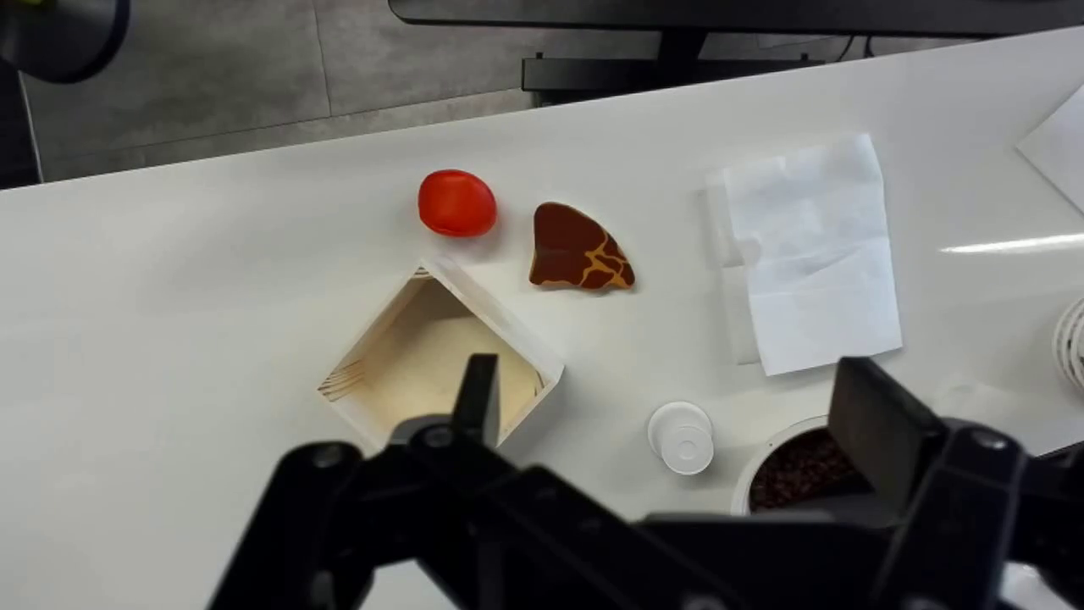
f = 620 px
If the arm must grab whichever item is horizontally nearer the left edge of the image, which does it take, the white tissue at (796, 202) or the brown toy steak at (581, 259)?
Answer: the brown toy steak
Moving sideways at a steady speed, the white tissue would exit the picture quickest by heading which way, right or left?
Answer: right
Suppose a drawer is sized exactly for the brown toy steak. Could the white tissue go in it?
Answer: no
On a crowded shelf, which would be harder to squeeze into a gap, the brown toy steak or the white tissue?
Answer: the white tissue
